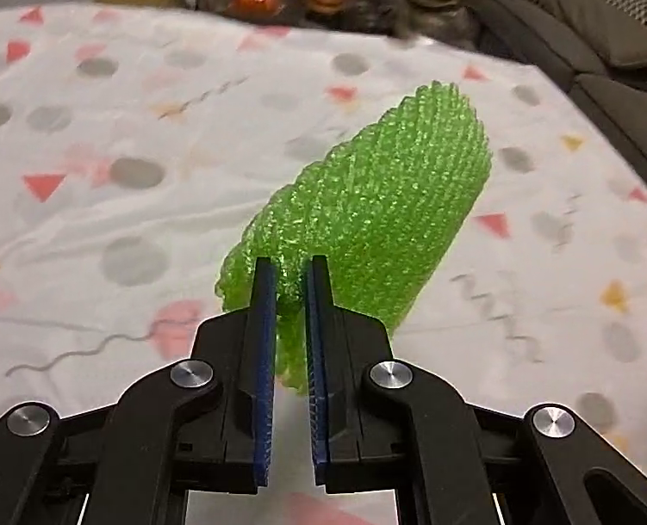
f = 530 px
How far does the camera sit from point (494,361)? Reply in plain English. I'd estimate 0.256m.
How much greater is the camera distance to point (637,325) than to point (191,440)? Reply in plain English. Looks like 0.222m.
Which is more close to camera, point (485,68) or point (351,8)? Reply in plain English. Pretty sure it's point (485,68).
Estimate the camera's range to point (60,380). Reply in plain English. The depth is 0.195m.
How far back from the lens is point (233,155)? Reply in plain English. About 0.321m.
